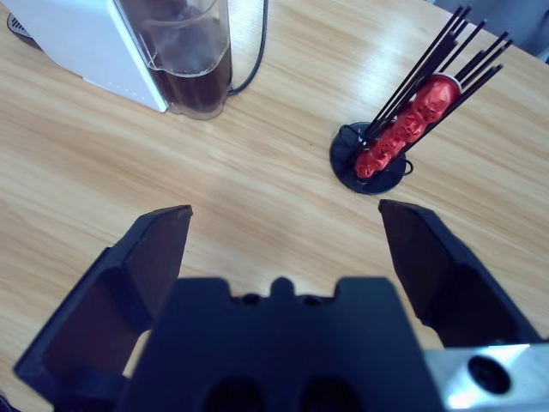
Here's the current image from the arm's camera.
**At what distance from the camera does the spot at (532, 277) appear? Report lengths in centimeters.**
about 35.9 cm

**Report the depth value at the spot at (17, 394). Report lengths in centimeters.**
about 25.4 cm

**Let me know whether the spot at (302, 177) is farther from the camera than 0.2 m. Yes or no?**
yes

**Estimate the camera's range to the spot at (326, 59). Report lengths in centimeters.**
about 39.8 cm

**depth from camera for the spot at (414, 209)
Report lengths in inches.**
about 3.9 in

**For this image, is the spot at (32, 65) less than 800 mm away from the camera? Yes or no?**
yes

